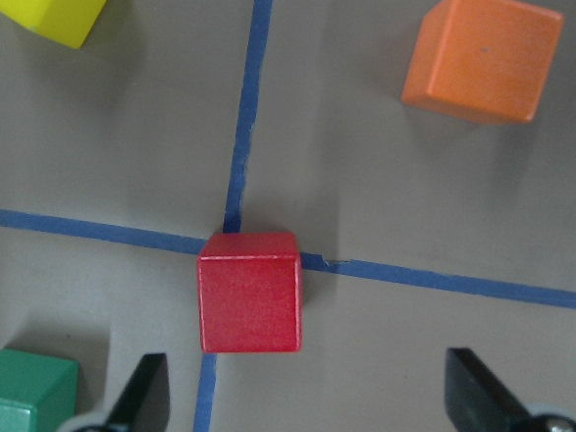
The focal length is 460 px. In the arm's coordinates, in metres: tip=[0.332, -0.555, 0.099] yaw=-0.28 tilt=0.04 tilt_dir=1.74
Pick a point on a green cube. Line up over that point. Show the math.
Green cube: pixel (20, 392)
Spot straight below the gripper: (298, 314)
Gap right in the picture ≈ -0.147 m
Gap up in the picture ≈ -0.046 m
Picture right, in the arm's axes = (cos(yaw), sin(yaw)) = (cos(-0.28), sin(-0.28)) = (0.961, -0.276)
Picture up, in the arm's axes = (-sin(yaw), cos(yaw)) = (0.276, 0.961)
Move = gap right * picture right + gap up * picture up = -0.147 * (0.961, -0.276) + (-0.046) * (0.276, 0.961) = (-0.154, -0.004) m
Goal = tip + move = (0.332, -0.555) + (-0.154, -0.004) = (0.178, -0.559) m
Length of the move = sqrt((-0.154)^2 + (-0.004)^2) = 0.154 m
Lined up to begin with (within 0.02 m)? 0.154 >= 0.02, so no
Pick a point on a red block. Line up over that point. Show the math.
Red block: pixel (249, 272)
Spot straight below the gripper: (298, 314)
Gap right in the picture ≈ -0.023 m
Gap up in the picture ≈ 0.021 m
Picture right, in the arm's axes = (cos(yaw), sin(yaw)) = (cos(-0.28), sin(-0.28)) = (0.961, -0.276)
Picture up, in the arm's axes = (-sin(yaw), cos(yaw)) = (0.276, 0.961)
Move = gap right * picture right + gap up * picture up = -0.023 * (0.961, -0.276) + 0.021 * (0.276, 0.961) = (-0.016, 0.027) m
Goal = tip + move = (0.332, -0.555) + (-0.016, 0.027) = (0.316, -0.528) m
Length of the move = sqrt((-0.016)^2 + 0.027^2) = 0.031 m
Lined up to begin with (within 0.02 m)? 0.031 >= 0.02, so no
